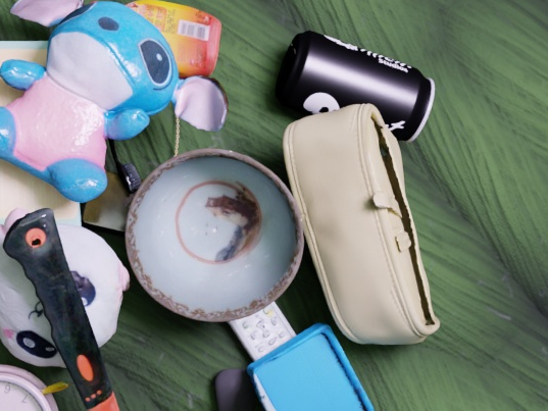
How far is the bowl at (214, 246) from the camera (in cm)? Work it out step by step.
Edge pixels: (125, 235), (302, 235)
Real size ≈ 16.6 cm
Apparent size = 302 - 125 = 177 px
Focal length ≈ 940 px
Distance from the camera = focal length · real size / apparent size = 940 · 16.6 / 177 = 88.2 cm
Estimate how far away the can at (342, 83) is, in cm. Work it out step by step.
Edge pixels: (280, 65), (430, 112)
Real size ≈ 16.0 cm
Apparent size = √((430 - 280)² + (112 - 65)²) = 157 px
Distance from the camera = focal length · real size / apparent size = 940 · 16.0 / 157 = 95.8 cm
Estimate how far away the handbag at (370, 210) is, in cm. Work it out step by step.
Edge pixels: (331, 111), (386, 344)
Real size ≈ 22.8 cm
Apparent size = √((386 - 331)² + (344 - 111)²) = 239 px
Distance from the camera = focal length · real size / apparent size = 940 · 22.8 / 239 = 89.7 cm
